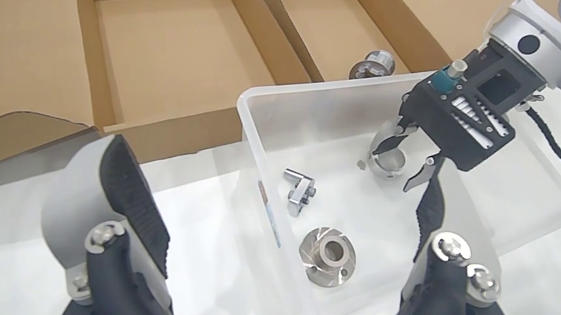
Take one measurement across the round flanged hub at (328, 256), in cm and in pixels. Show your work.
Actual span ≈ 5.6 cm
Endpoints: (319, 228), (337, 285)
Apparent span = √((337 - 319)² + (285 - 228)²) = 60 px
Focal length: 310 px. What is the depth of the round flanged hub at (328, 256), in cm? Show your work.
Distance = focal length · actual span / apparent span = 310 · 5.6 / 60 = 28.9 cm
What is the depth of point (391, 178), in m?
0.38
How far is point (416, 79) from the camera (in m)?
0.35
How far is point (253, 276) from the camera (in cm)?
29.2
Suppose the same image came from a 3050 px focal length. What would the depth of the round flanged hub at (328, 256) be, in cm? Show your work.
Distance = focal length · actual span / apparent span = 3050 · 5.6 / 60 = 284.7 cm
